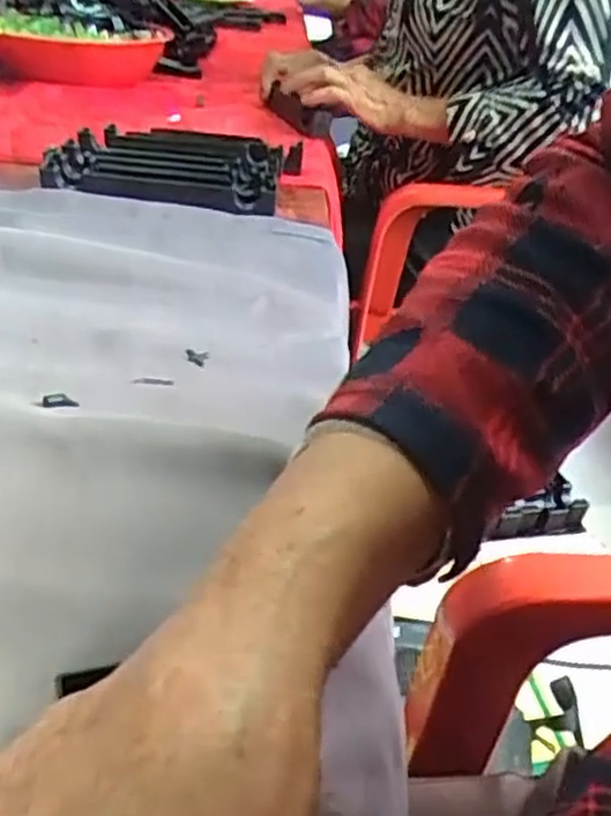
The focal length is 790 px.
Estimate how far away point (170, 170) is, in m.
0.691
